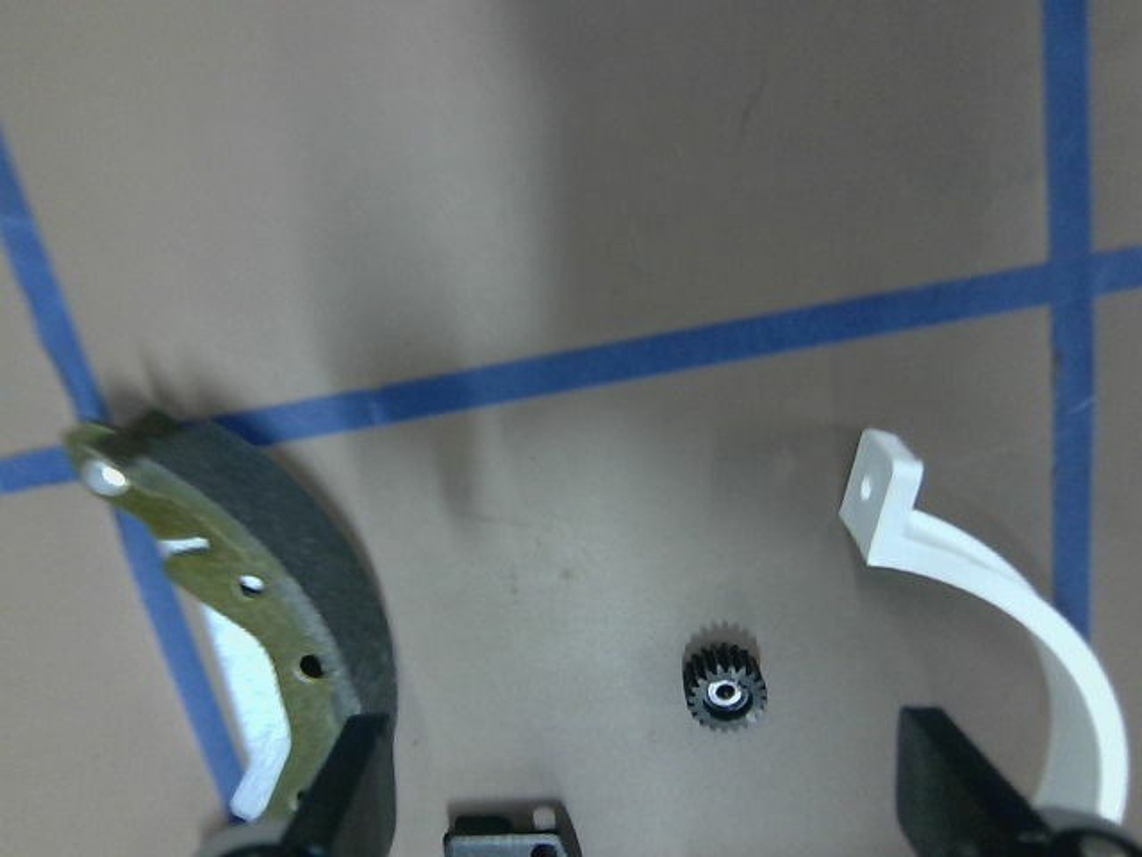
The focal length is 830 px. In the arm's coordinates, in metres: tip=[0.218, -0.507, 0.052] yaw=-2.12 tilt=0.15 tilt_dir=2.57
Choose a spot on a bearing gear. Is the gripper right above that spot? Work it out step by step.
Bearing gear: pixel (723, 682)
Going straight down, the gripper lands at: (624, 586)
Gap right in the picture ~ 0.026 m
Gap up in the picture ~ -0.027 m
Picture right, in the arm's axes = (cos(yaw), sin(yaw)) = (cos(-2.12), sin(-2.12)) = (-0.522, -0.853)
Picture up, in the arm's axes = (-sin(yaw), cos(yaw)) = (0.853, -0.522)
Move = gap right * picture right + gap up * picture up = 0.026 * (-0.522, -0.853) + (-0.027) * (0.853, -0.522) = (-0.037, -0.008) m
Goal = tip + move = (0.218, -0.507) + (-0.037, -0.008) = (0.181, -0.515) m
Distance to move = sqrt((-0.037)**2 + (-0.008)**2) = 0.038 m
Lined up (within 0.02 m)? 0.038 >= 0.02, so no
